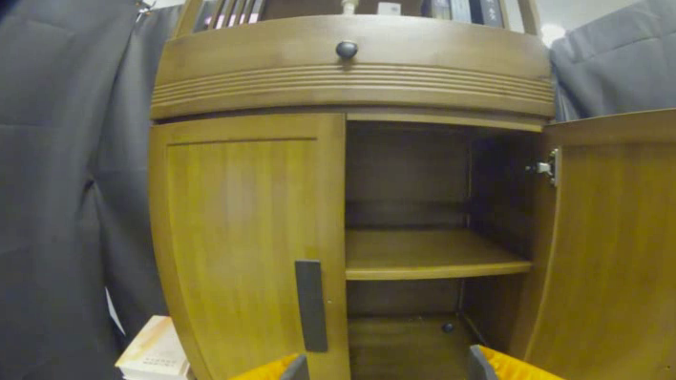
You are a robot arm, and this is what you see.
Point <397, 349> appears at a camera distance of 57.3 centimetres.
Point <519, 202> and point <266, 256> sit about 39.8 centimetres from each other.
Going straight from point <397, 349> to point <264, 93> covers 61.4 centimetres.
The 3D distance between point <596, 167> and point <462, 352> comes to 51.5 centimetres.
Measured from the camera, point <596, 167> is 25.6 centimetres away.
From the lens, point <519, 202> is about 43.0 centimetres away.
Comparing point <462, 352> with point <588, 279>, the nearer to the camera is point <588, 279>.
